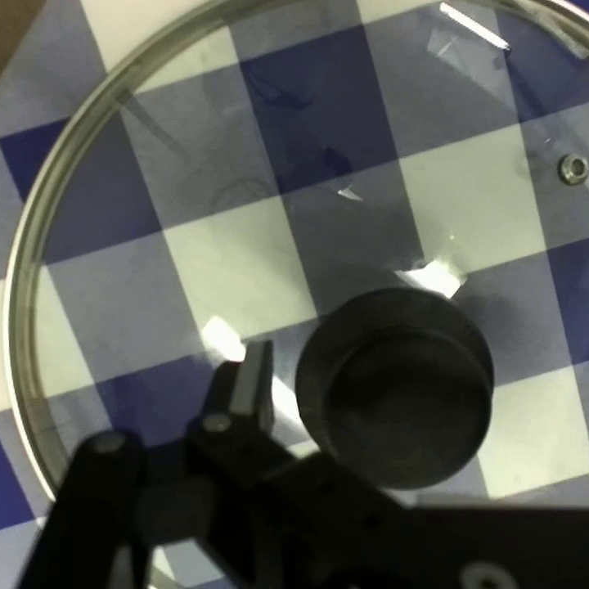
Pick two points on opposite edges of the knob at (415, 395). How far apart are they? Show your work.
Physical span: about 5.4 cm
Opposite edges: (317, 329), (483, 440)
Span in pixels = sqrt((483 - 317)^2 + (440 - 329)^2) = 200 px
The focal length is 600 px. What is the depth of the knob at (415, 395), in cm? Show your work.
Distance from the camera = focal length * physical span / span in pixels = 600 * 5.4 / 200 = 16.2 cm
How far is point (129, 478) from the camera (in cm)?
9.9
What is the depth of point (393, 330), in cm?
15.2
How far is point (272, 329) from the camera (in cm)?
20.4
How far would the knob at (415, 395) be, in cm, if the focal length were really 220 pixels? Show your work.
Distance from the camera = focal length * physical span / span in pixels = 220 * 5.4 / 200 = 5.9 cm
